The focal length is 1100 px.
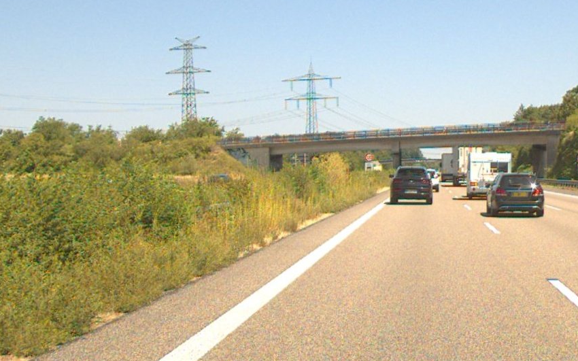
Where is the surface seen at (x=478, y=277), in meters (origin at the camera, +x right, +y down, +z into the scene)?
(2.73, 1.34, 15.72)

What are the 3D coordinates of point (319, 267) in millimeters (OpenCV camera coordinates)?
(493, 1305, 17400)

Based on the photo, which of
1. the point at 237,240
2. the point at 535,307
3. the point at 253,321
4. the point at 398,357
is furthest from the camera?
the point at 237,240

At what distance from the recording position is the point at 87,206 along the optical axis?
1460 cm

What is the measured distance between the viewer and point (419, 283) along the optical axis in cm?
1488

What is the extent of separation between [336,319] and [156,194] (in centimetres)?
719

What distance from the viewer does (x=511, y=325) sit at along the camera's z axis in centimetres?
1084

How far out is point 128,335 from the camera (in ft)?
34.0

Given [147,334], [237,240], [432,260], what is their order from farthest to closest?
1. [237,240]
2. [432,260]
3. [147,334]

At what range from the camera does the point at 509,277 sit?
50.9ft

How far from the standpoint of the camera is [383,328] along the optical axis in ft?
35.0

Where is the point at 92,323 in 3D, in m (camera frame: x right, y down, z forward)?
(-1.86, 1.30, 10.95)

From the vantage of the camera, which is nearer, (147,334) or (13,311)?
(13,311)

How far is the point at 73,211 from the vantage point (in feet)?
44.9

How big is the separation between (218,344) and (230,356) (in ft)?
2.26

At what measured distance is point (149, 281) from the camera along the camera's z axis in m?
13.4

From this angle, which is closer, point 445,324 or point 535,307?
point 445,324

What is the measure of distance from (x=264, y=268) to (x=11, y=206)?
5472 millimetres

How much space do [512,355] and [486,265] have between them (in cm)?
870

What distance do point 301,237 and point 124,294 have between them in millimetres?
13512

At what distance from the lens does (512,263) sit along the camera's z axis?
17972mm

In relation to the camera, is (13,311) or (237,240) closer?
(13,311)

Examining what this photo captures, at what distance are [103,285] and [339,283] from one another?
3451mm
